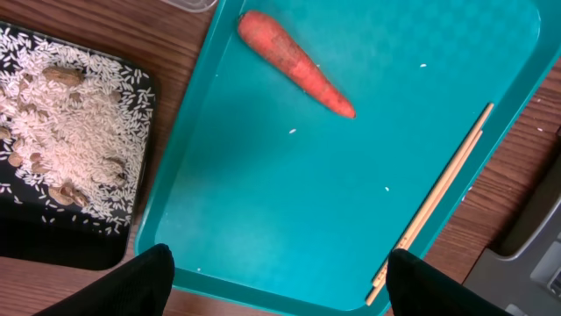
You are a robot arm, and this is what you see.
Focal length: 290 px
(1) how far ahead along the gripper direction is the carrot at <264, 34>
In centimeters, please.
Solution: 17
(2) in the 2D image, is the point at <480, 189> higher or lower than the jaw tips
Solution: higher
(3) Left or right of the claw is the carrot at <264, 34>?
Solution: left
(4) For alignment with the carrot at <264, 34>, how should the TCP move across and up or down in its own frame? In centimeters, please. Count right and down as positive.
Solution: (-1, -6)
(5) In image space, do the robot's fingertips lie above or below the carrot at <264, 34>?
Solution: below
